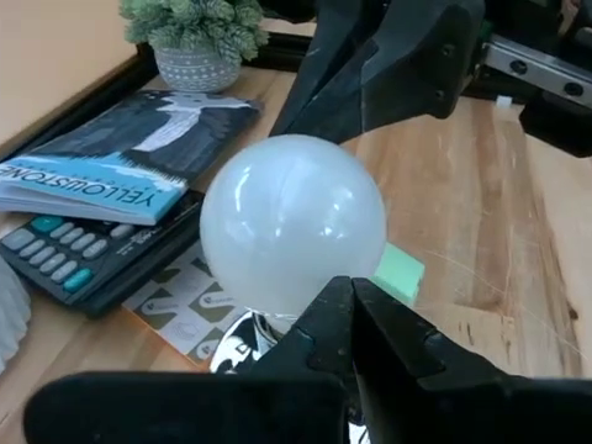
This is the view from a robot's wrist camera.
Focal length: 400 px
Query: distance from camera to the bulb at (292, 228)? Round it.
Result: 11 cm
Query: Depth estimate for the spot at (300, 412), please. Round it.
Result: 3 cm
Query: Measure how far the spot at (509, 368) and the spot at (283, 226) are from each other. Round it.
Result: 19 cm
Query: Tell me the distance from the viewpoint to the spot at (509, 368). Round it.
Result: 23 cm
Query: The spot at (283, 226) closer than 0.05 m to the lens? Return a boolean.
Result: false
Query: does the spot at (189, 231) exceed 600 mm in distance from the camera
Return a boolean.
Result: false
